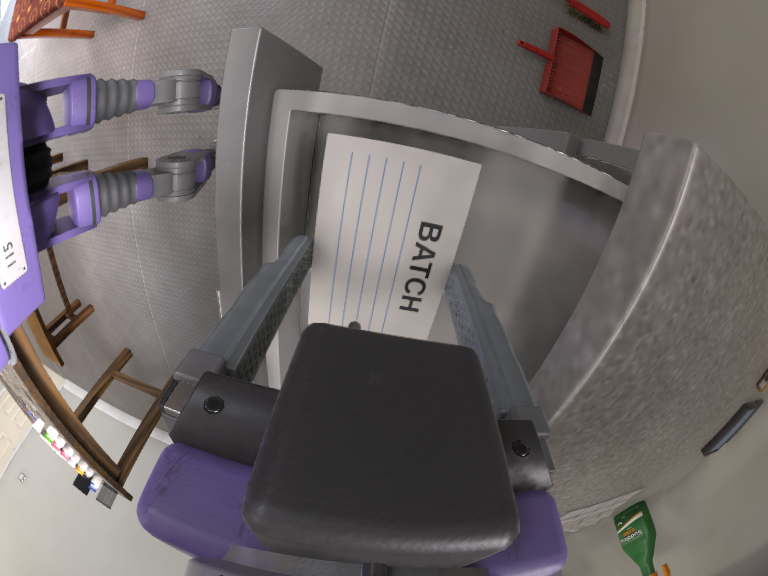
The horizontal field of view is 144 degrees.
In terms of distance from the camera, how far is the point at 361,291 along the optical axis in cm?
17.5

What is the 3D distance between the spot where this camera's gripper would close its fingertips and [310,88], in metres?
0.156

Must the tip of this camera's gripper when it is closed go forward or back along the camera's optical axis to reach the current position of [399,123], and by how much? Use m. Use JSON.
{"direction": "back", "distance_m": 0.019}

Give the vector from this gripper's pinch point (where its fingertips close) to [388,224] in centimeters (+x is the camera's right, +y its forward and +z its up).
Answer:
(0.4, -1.4, 1.9)

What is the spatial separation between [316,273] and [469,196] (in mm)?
93

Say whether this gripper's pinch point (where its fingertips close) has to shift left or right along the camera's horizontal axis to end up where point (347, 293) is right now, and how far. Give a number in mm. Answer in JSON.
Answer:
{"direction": "left", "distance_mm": 20}

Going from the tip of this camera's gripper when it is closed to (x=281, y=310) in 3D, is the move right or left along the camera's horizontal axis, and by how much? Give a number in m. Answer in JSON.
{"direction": "left", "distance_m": 0.040}

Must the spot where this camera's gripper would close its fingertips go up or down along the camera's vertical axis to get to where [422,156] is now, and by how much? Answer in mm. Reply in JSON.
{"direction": "up", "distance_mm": 49}

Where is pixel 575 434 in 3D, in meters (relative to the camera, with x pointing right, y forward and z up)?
(0.139, 0.174, -0.106)

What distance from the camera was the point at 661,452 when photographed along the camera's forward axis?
0.217 metres

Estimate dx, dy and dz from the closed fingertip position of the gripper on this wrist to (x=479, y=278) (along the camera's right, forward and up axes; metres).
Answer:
(0.090, 0.105, -0.005)

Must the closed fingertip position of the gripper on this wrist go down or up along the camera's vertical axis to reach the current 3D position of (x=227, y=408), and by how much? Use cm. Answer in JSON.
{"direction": "down", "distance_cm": 3.8}

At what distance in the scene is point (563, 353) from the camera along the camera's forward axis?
167 millimetres

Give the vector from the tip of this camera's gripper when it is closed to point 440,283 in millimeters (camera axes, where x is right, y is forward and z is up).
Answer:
(33, 2, -11)

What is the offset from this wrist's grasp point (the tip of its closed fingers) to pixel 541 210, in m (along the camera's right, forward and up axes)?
(0.139, 0.068, 0.054)

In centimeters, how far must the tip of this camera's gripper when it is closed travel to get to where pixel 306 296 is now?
14.4

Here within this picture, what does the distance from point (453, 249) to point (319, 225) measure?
72 millimetres

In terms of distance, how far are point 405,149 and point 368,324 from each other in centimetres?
10.4

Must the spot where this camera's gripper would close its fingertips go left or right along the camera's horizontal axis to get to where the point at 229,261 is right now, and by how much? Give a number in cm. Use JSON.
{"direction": "left", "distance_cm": 8.9}

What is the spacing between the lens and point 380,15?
2.142 feet
